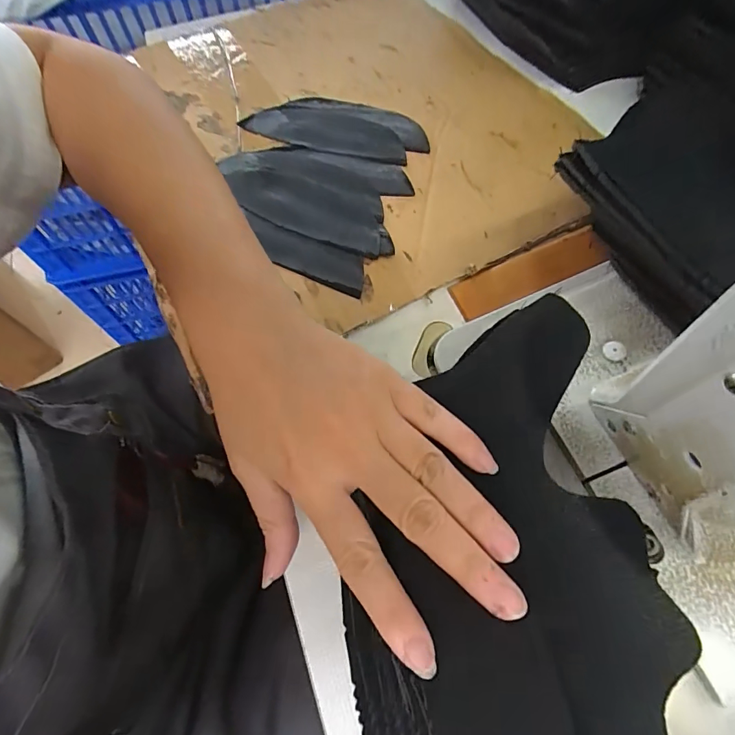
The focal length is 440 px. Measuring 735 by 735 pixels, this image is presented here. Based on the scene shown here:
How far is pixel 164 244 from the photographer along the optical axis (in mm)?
211

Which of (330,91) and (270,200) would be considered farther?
(330,91)

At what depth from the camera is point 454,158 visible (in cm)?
33.3

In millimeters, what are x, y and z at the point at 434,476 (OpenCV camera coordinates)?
(27, 44, 174)

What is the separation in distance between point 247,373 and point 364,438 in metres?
0.05

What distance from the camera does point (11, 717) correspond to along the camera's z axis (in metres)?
0.18

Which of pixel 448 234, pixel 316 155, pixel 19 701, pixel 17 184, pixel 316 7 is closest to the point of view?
pixel 19 701

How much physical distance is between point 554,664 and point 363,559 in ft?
0.25

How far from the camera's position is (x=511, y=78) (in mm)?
376

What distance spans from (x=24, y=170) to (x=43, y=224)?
57.5 cm

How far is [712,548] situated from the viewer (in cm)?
18.8

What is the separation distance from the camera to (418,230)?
1.005 ft

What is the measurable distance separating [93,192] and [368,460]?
214mm

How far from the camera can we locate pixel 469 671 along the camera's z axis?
6.00 inches

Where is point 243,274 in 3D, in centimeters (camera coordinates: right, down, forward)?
(-5.6, -4.1, 19.7)

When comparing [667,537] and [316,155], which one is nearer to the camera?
[667,537]

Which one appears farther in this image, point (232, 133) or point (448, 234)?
point (232, 133)

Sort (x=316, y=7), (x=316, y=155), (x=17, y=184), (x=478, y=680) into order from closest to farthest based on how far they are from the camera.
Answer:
1. (x=478, y=680)
2. (x=17, y=184)
3. (x=316, y=155)
4. (x=316, y=7)

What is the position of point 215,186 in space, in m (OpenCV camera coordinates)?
(-0.076, -0.090, 0.220)

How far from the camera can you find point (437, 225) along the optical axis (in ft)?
1.01

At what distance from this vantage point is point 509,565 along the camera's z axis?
0.542 feet

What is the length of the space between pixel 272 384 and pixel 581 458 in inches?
6.22

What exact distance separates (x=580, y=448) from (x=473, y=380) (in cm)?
7.0
